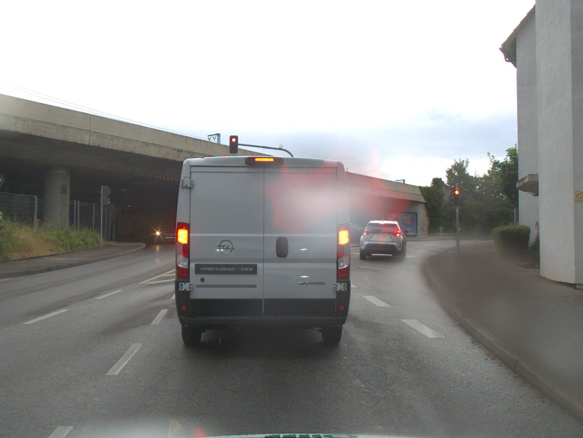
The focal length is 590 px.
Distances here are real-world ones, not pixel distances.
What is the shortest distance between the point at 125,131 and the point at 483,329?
105 feet

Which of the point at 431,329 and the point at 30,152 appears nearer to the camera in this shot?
the point at 431,329

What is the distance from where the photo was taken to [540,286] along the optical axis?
41.8 ft

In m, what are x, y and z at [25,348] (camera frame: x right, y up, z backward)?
(-3.23, -1.49, -7.10)

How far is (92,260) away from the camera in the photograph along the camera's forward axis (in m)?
22.7

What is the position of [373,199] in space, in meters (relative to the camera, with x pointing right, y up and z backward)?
(9.39, 2.17, -67.50)

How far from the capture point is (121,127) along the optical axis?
36272 mm

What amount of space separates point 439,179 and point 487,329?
6926 centimetres

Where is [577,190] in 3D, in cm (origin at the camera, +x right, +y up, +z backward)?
(606, 58, -1260)

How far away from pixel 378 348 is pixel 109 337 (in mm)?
3575

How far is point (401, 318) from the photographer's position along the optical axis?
9709mm

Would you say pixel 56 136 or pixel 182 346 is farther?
pixel 56 136

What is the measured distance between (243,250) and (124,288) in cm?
780

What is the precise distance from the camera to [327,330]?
21.8ft

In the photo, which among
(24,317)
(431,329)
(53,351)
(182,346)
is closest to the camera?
(182,346)

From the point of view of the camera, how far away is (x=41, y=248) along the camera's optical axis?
77.0ft

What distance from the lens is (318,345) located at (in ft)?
22.1

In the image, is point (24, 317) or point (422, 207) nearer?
point (24, 317)

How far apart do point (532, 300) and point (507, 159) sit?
992 inches

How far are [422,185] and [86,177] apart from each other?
42747mm

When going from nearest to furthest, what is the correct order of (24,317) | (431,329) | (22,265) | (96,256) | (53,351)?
(53,351) < (431,329) < (24,317) < (22,265) < (96,256)

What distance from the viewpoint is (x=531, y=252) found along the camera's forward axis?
21111 millimetres

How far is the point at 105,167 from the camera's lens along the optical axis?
126 feet
